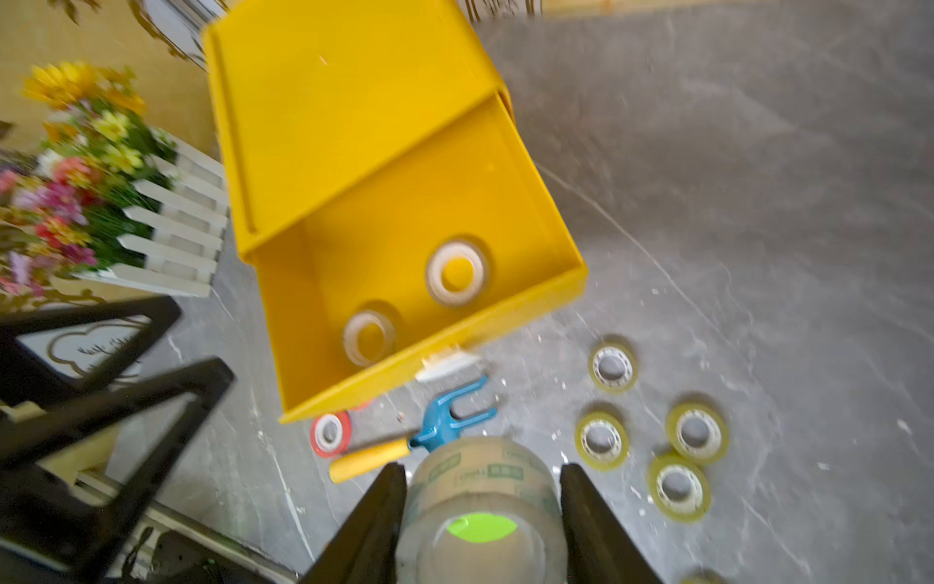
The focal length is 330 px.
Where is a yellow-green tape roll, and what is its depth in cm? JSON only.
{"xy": [686, 507], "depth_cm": 28.7}
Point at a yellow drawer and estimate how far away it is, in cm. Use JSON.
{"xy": [410, 118], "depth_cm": 18.6}
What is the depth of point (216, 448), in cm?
44.9
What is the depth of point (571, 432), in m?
0.333
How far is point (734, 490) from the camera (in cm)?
28.9
